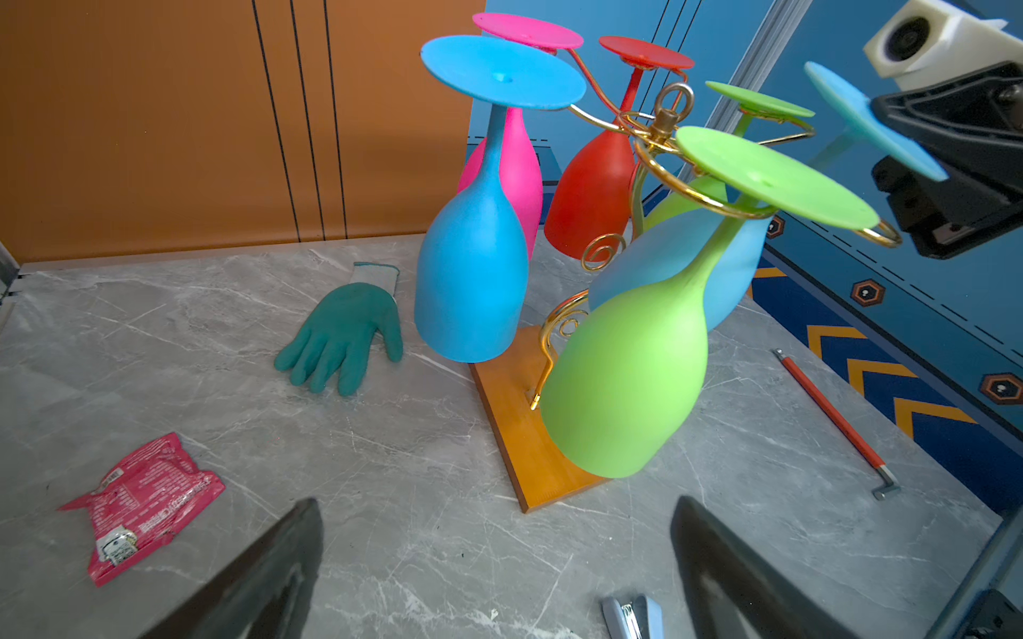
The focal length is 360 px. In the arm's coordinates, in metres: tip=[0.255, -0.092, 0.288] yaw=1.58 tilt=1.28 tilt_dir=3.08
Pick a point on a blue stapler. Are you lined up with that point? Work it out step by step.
Blue stapler: pixel (630, 614)
Spot straight below the gripper: below the image
Error right in the image ≈ 0.175 m
Error up in the image ≈ 0.020 m
Image right, in the arm's axes = (cos(yaw), sin(yaw)) = (cos(1.58), sin(1.58)) = (-0.009, 1.000)
Image up, in the arm's axes = (-sin(yaw), cos(yaw)) = (-1.000, -0.009)
Move = error right · image right + error up · image up = 0.175 · (-0.009, 1.000) + 0.020 · (-1.000, -0.009) = (-0.022, 0.175) m
New position = tip + move = (0.255, -0.092) + (-0.022, 0.175) = (0.233, 0.083) m
Distance to move = √((-0.022)² + 0.175²) = 0.176 m
Lined up (within 0.02 m)? 0.176 ≥ 0.02, so no
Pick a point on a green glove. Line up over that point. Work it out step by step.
Green glove: pixel (342, 332)
Spot straight below the gripper: below the image
Error right in the image ≈ -0.137 m
Error up in the image ≈ 0.277 m
Image right, in the arm's axes = (cos(yaw), sin(yaw)) = (cos(1.58), sin(1.58)) = (-0.009, 1.000)
Image up, in the arm's axes = (-sin(yaw), cos(yaw)) = (-1.000, -0.009)
Move = error right · image right + error up · image up = -0.137 · (-0.009, 1.000) + 0.277 · (-1.000, -0.009) = (-0.276, -0.139) m
New position = tip + move = (0.255, -0.092) + (-0.276, -0.139) = (-0.021, -0.231) m
Distance to move = √((-0.276)² + (-0.139)²) = 0.309 m
Lined up already (within 0.02 m)? 0.309 ≥ 0.02, so no
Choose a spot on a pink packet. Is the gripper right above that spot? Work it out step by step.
Pink packet: pixel (144, 504)
Spot straight below the gripper: below the image
Error right in the image ≈ -0.238 m
Error up in the image ≈ 0.082 m
Image right, in the arm's axes = (cos(yaw), sin(yaw)) = (cos(1.58), sin(1.58)) = (-0.009, 1.000)
Image up, in the arm's axes = (-sin(yaw), cos(yaw)) = (-1.000, -0.009)
Move = error right · image right + error up · image up = -0.238 · (-0.009, 1.000) + 0.082 · (-1.000, -0.009) = (-0.080, -0.239) m
New position = tip + move = (0.255, -0.092) + (-0.080, -0.239) = (0.175, -0.331) m
Distance to move = √((-0.080)² + (-0.239)²) = 0.252 m
Lined up (within 0.02 m)? 0.252 ≥ 0.02, so no
